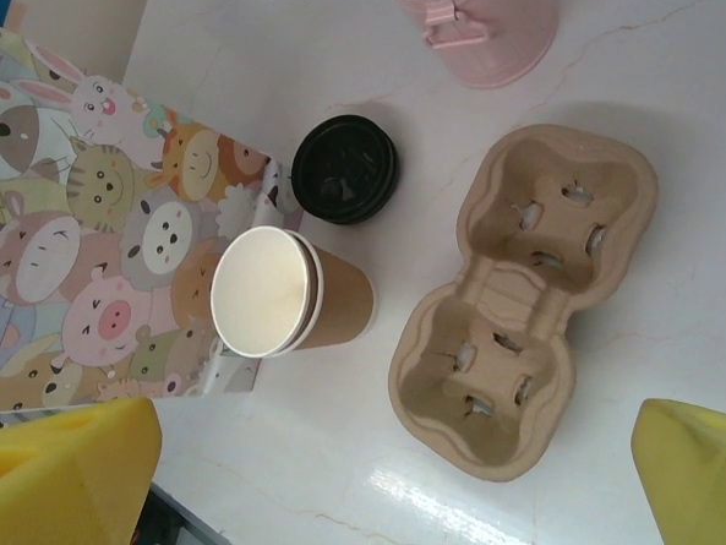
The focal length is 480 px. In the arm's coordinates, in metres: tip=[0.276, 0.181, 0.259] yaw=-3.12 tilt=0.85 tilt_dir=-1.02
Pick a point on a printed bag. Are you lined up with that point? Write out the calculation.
Printed bag: at (86, 240)
Where the gripper would land if it went straight down: (574, 388)
Offset right in the picture ≈ -0.234 m
Offset up in the picture ≈ 0.080 m
Picture right, in the arm's axes = (cos(yaw), sin(yaw)) = (cos(-3.12), sin(-3.12)) = (-1.000, -0.022)
Picture up, in the arm's axes = (-sin(yaw), cos(yaw)) = (0.022, -1.000)
Move = offset right × picture right + offset up × picture up = -0.234 × (-1.000, -0.022) + 0.080 × (0.022, -1.000) = (0.236, -0.075) m
Target = tip + move = (0.276, 0.181) + (0.236, -0.075) = (0.512, 0.106) m
Distance to move = √(0.236² + (-0.075)²) = 0.248 m
Lined up (within 0.02 m)? 0.248 ≥ 0.02, so no
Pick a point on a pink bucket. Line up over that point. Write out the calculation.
Pink bucket: at (482, 12)
Where the gripper would land if it went straight down: (574, 388)
Offset right in the picture ≈ -0.029 m
Offset up in the picture ≈ 0.224 m
Picture right, in the arm's axes = (cos(yaw), sin(yaw)) = (cos(-3.12), sin(-3.12)) = (-1.000, -0.022)
Picture up, in the arm's axes = (-sin(yaw), cos(yaw)) = (0.022, -1.000)
Move = offset right × picture right + offset up × picture up = -0.029 × (-1.000, -0.022) + 0.224 × (0.022, -1.000) = (0.034, -0.223) m
Target = tip + move = (0.276, 0.181) + (0.034, -0.223) = (0.310, -0.042) m
Distance to move = √(0.034² + (-0.223)²) = 0.226 m
Already lined up (within 0.02 m)? 0.226 ≥ 0.02, so no
